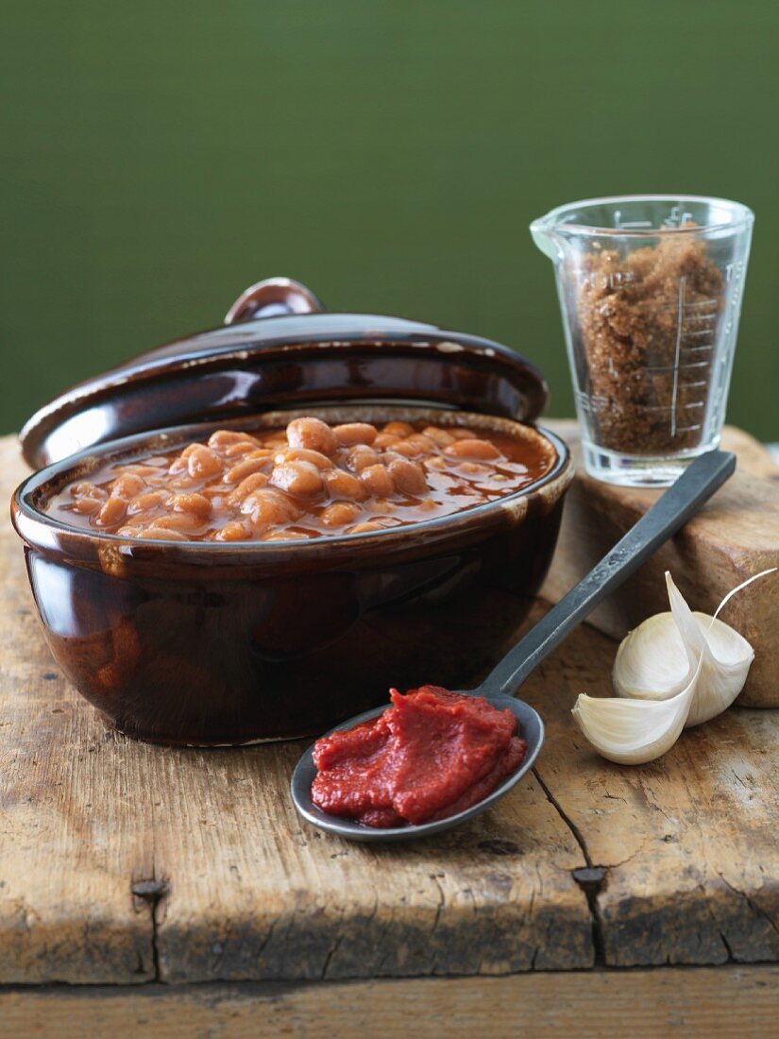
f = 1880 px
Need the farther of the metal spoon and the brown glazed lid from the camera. the brown glazed lid
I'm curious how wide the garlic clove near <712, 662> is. around 0.7 in
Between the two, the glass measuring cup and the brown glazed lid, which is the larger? the brown glazed lid
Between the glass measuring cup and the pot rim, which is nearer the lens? the pot rim
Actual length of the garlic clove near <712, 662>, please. around 1.6 in
